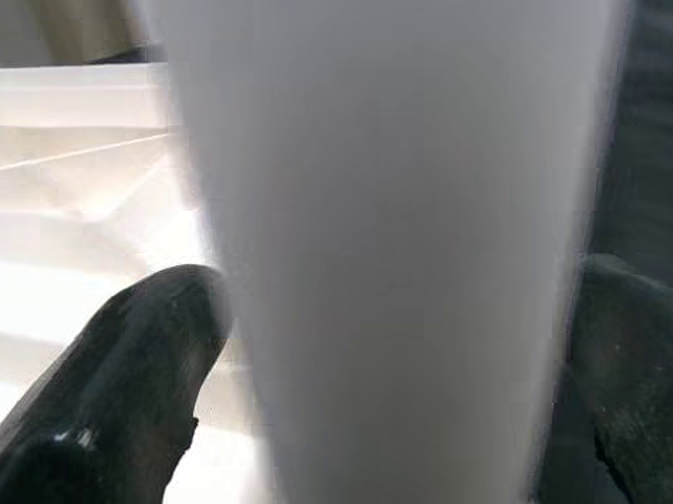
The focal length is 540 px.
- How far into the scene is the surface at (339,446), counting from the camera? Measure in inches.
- 2.6 in
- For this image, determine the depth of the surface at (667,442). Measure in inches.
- 2.6 in
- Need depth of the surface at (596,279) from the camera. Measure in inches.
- 3.1 in
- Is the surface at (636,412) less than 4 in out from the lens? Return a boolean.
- true
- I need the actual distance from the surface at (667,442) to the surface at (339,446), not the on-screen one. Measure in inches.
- 1.5 in
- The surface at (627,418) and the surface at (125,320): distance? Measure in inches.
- 2.6 in
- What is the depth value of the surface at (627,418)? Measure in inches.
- 2.8 in
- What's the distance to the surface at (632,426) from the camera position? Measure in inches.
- 2.8 in
